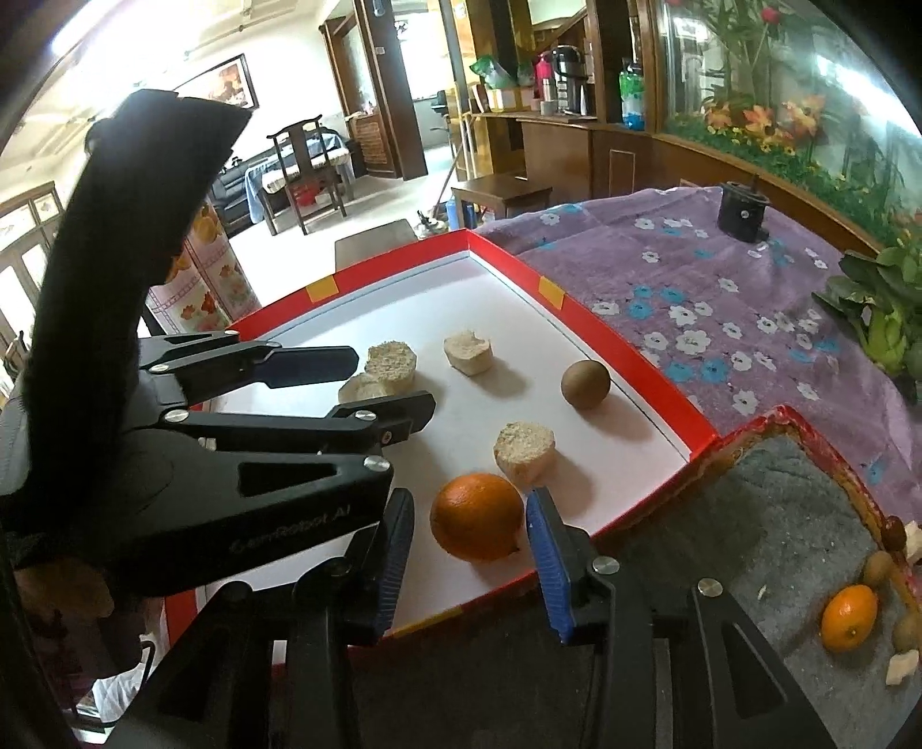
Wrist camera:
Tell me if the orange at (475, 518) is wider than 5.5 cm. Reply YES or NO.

NO

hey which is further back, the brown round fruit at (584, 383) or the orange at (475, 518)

brown round fruit

